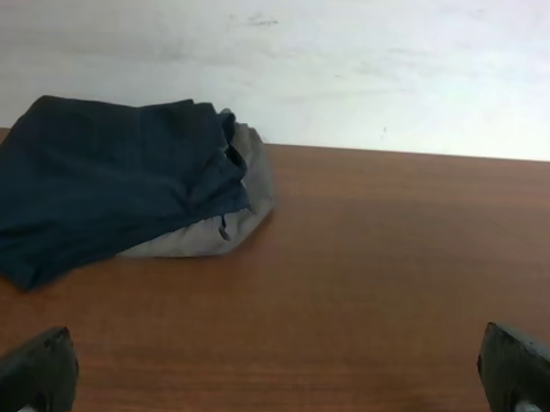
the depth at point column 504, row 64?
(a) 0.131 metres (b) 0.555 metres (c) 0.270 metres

b

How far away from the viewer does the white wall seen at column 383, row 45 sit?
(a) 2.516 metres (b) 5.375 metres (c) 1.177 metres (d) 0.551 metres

d

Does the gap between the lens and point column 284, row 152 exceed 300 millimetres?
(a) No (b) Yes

b

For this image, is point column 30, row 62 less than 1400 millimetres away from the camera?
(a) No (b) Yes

b

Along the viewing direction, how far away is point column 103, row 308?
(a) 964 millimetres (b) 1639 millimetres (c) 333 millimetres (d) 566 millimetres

c

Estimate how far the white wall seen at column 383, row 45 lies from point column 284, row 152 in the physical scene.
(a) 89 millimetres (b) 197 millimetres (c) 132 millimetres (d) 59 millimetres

b

